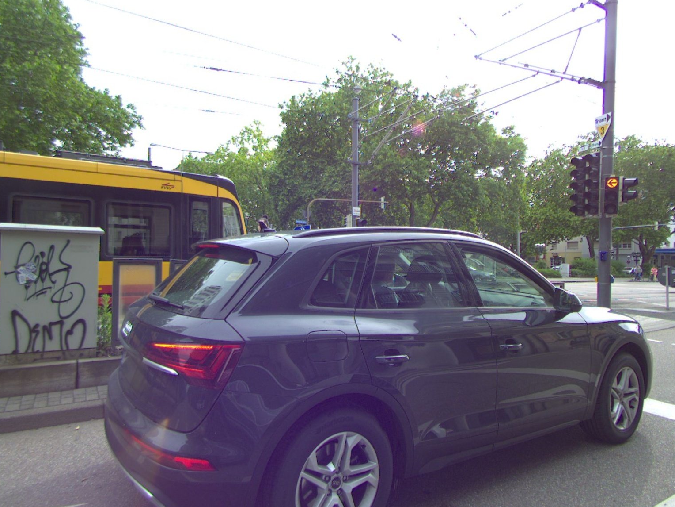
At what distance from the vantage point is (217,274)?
2.93 metres

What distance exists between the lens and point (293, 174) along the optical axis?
4966cm

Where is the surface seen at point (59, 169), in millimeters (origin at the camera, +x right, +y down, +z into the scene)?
(-5867, -1697, 8896)

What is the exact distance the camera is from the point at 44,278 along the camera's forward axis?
396 centimetres

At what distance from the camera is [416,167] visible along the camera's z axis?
36938mm

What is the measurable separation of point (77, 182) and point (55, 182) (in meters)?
0.39

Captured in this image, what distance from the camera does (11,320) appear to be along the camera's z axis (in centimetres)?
381

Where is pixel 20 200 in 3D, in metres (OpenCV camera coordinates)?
(-7.88, -1.27, 10.43)

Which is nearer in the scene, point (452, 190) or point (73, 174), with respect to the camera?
point (73, 174)

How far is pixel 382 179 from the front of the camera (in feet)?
120

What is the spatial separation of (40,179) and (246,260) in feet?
28.7

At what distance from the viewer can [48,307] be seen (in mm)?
3955

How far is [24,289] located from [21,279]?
93mm

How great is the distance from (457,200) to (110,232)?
3847 cm

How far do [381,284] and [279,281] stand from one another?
1875 millimetres

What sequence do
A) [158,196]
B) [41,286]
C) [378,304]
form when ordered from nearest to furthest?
[378,304] → [41,286] → [158,196]

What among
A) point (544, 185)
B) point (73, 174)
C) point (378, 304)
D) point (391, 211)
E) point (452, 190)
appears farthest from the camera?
point (544, 185)

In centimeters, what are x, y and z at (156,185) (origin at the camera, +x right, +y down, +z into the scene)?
(-426, -152, 998)

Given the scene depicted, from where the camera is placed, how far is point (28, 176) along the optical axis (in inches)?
340

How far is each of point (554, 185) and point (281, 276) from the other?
83.6 m

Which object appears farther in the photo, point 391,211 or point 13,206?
point 391,211

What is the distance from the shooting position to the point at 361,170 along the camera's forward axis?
37510mm

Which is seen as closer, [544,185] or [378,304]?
[378,304]
